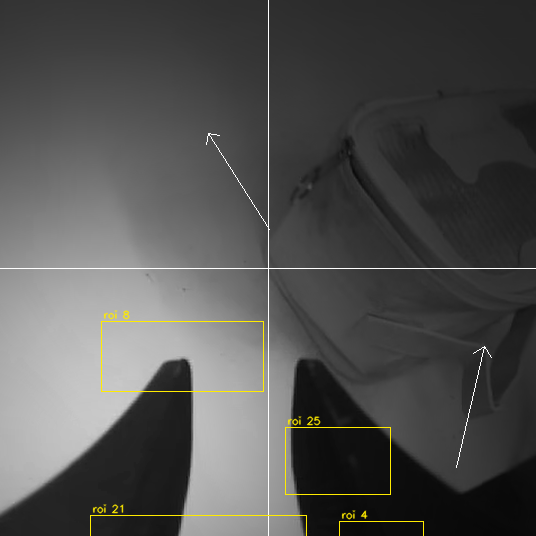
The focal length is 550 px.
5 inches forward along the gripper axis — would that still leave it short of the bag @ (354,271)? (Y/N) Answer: Y
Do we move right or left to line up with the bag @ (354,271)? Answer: right
